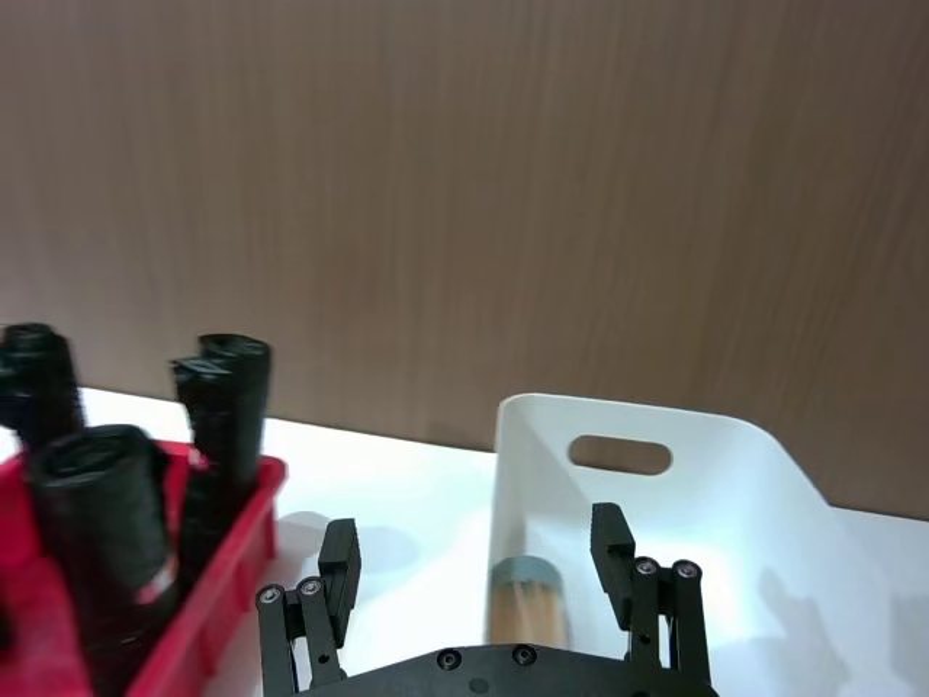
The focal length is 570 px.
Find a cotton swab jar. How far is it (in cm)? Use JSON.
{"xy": [526, 588], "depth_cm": 34.9}
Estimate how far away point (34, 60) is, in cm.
47.6
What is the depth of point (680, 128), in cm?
41.6
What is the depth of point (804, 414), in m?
0.485
